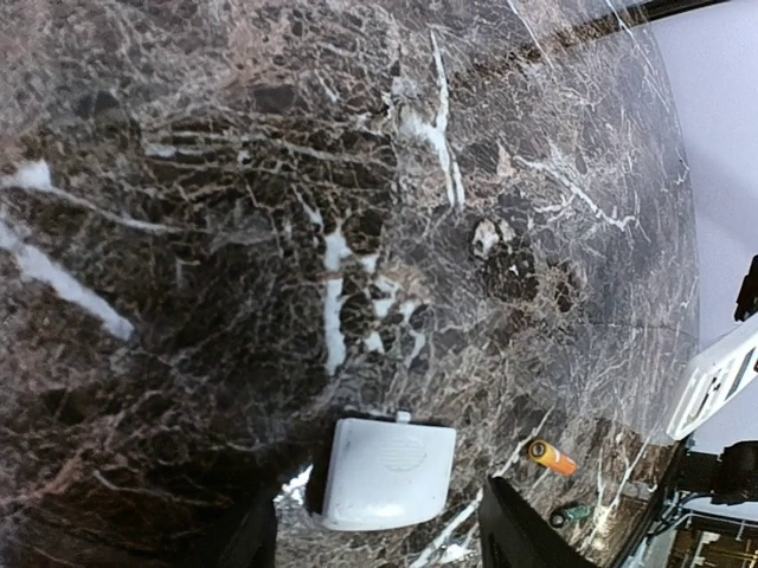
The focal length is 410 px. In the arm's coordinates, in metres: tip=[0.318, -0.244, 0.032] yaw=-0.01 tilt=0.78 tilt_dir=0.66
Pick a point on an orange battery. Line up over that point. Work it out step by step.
Orange battery: at (546, 454)
Spot straight below the gripper: (342, 478)
Gap right in the picture ≈ 0.108 m
Gap up in the picture ≈ -0.024 m, after correcting for the viewing angle (in raw pixels, the point is above the landing spot)
Picture right, in the arm's axes = (cos(yaw), sin(yaw)) = (cos(-0.01), sin(-0.01)) = (1.000, -0.010)
Picture up, in the arm's axes = (-sin(yaw), cos(yaw)) = (0.010, 1.000)
Move = gap right * picture right + gap up * picture up = 0.108 * (1.000, -0.010) + (-0.024) * (0.010, 1.000) = (0.108, -0.025) m
New position = tip + move = (0.318, -0.244) + (0.108, -0.025) = (0.426, -0.269) m
Distance to move = sqrt(0.108^2 + (-0.025)^2) = 0.111 m
Lined up before the move (within 0.02 m)? 0.111 >= 0.02, so no
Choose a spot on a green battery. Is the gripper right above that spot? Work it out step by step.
Green battery: at (566, 515)
Spot straight below the gripper: (342, 478)
Gap right in the picture ≈ 0.148 m
Gap up in the picture ≈ -0.078 m
Picture right, in the arm's axes = (cos(yaw), sin(yaw)) = (cos(-0.01), sin(-0.01)) = (1.000, -0.010)
Picture up, in the arm's axes = (-sin(yaw), cos(yaw)) = (0.010, 1.000)
Move = gap right * picture right + gap up * picture up = 0.148 * (1.000, -0.010) + (-0.078) * (0.010, 1.000) = (0.147, -0.079) m
New position = tip + move = (0.318, -0.244) + (0.147, -0.079) = (0.465, -0.323) m
Distance to move = sqrt(0.147^2 + (-0.079)^2) = 0.167 m
Lined up (within 0.02 m)? 0.167 >= 0.02, so no
